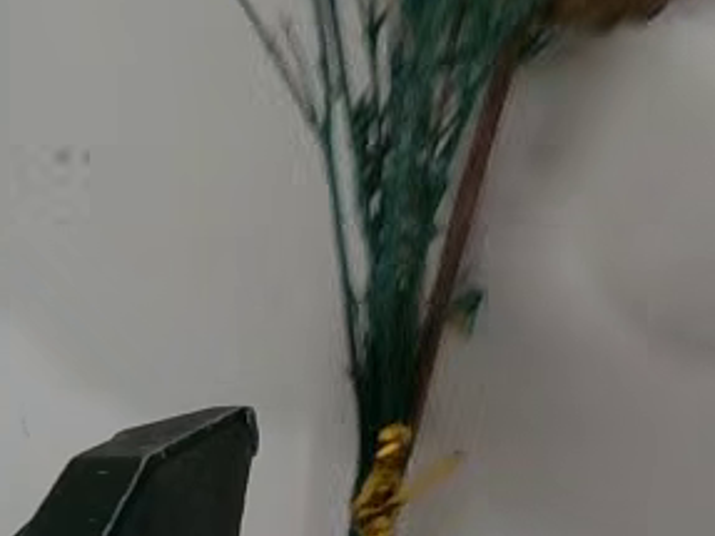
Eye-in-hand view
> How far away from the viewer does the spot at pixel column 621, row 307 sit?
1) 9.2 cm
2) 13.4 cm
2) 13.4 cm
> Looking at this photo, would you say the spot at pixel column 641, row 165 is nearer to the camera than the spot at pixel column 63, row 512?
1) Yes
2) No
2) No
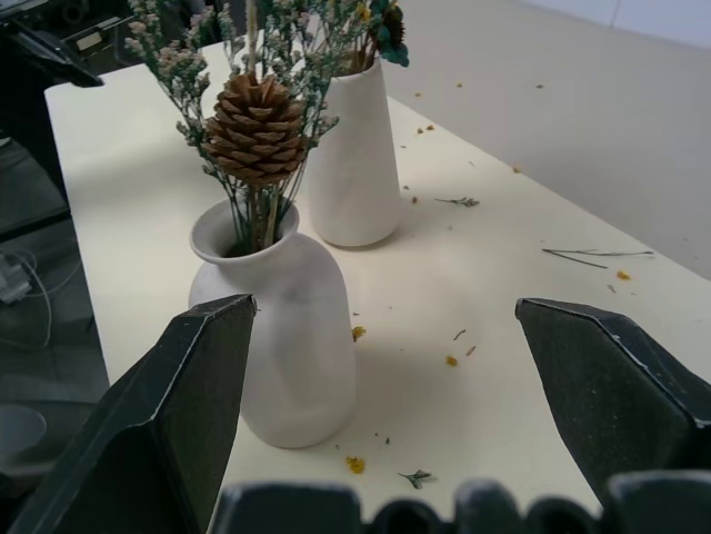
> How far away from the viewer does the spot at pixel column 231, row 362 sit?
1) 4.3 cm
2) 17.2 cm
3) 8.6 cm
3) 8.6 cm
> Looking at this photo, would you say the spot at pixel column 81, row 148 is nearer to the camera than the spot at pixel column 434, row 480?
1) No
2) Yes
1) No
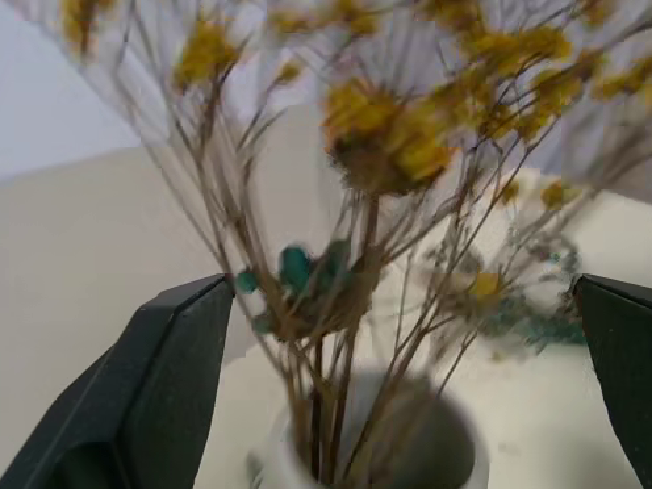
> How far away from the viewer does the spot at pixel column 91, row 396 sit?
1) 6.5 cm
2) 0.8 cm
3) 1.7 cm
4) 3.3 cm
1) 6.5 cm
> Looking at this photo, would you say the spot at pixel column 601, row 371 is nearer to the camera than the spot at pixel column 224, row 70?
1) No
2) Yes
2) Yes
